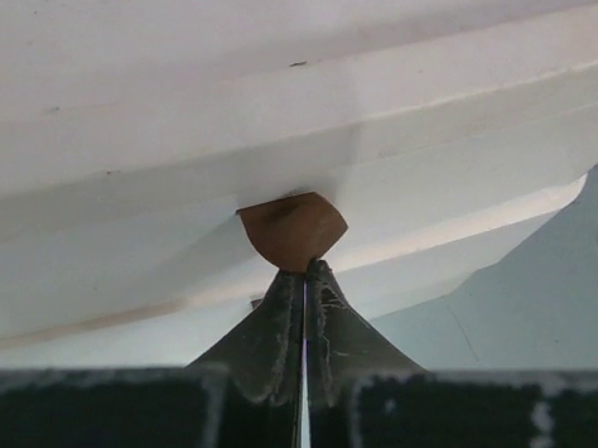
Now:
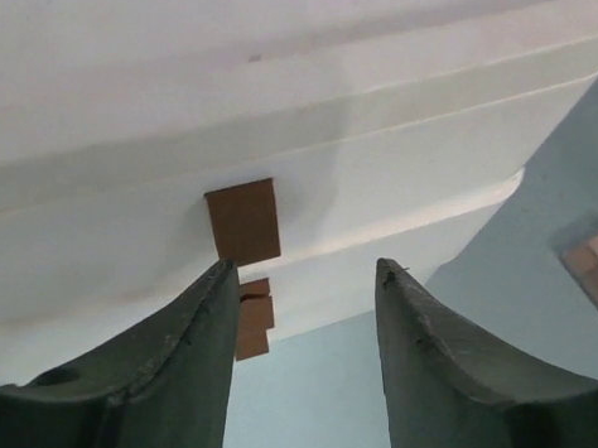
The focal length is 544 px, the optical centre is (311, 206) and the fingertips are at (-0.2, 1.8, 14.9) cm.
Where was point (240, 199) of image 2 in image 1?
[277, 217]
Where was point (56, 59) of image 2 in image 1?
[66, 62]
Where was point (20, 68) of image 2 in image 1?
[26, 72]
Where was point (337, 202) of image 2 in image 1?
[381, 213]
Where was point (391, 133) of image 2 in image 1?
[453, 144]
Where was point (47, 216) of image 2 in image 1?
[64, 238]
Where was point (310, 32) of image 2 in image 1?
[363, 27]
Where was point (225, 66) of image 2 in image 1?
[261, 71]
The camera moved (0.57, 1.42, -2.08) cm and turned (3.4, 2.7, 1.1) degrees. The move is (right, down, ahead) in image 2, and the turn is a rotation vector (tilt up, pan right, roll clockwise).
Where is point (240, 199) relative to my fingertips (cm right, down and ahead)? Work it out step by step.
In image 1: (277, 217)
Lens distortion: small
Without the rotation = (277, 217) rotated by (-3.4, -2.7, -1.1) degrees = (252, 250)
Parallax in y = 250 - 199 = 51 px
Pixels from centre = 250 - 206 = 44 px
Depth = (focal length * move down - pixels from centre * move ahead) / parallax = (544 * 1.42 - 44 * (-2.08)) / 51 = (772.48 - (-91.52)) / 51 = 864 / 51 = 16.9 cm
Right of the camera = (x - centre x) * depth / focal length = (240 - 311) * 16.9 / 544 = -2.2 cm
Down from the camera = (y - centre y) * depth / focal length = (199 - 206) * 16.9 / 544 = -0.2 cm
Offset = (right, down, depth) - fingertips = (-2.2, -0.2, 16.9) - (-0.2, 1.8, 14.9) = (-2.0, -2.0, 2.0) cm
Between the fingers? no
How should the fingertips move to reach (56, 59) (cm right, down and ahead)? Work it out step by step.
In image 1: (66, 62)
Lens distortion: small
Without the rotation = (66, 62) rotated by (-3.4, -2.7, -1.1) degrees = (36, 98)
Parallax in y = 98 - 59 = 39 px
Pixels from centre = 98 - 206 = -108 px
Depth = (focal length * move down - pixels from centre * move ahead) / parallax = (544 * 1.42 - (-108) * (-2.08)) / 39 = (772.48 - 224.64) / 39 = 547.84 / 39 = 14.0 cm
Right of the camera = (x - centre x) * depth / focal length = (56 - 311) * 14.0 / 544 = -6.6 cm
Down from the camera = (y - centre y) * depth / focal length = (59 - 206) * 14.0 / 544 = -3.8 cm
Offset = (right, down, depth) - fingertips = (-6.6, -3.8, 14.0) - (-0.2, 1.8, 14.9) = (-6.4, -5.6, -0.9) cm
Between the fingers? no
